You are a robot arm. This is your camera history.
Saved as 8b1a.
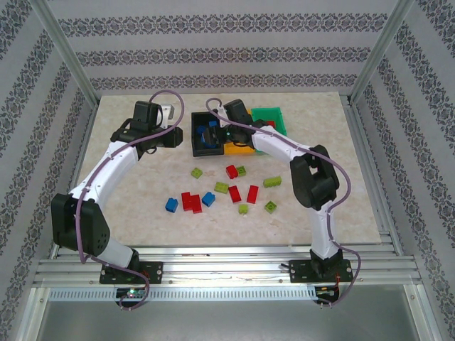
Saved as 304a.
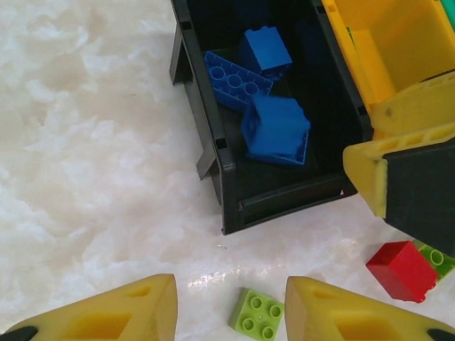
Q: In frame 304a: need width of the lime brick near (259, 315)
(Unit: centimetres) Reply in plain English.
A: The true width of the lime brick near (259, 315) is 3.6 cm.
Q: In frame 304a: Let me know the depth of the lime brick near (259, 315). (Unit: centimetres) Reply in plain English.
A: Judging by eye, the lime brick near (259, 315) is 25.9 cm from the camera.
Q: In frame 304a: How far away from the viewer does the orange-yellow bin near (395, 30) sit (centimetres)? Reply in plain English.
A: The orange-yellow bin near (395, 30) sits 35.1 cm from the camera.
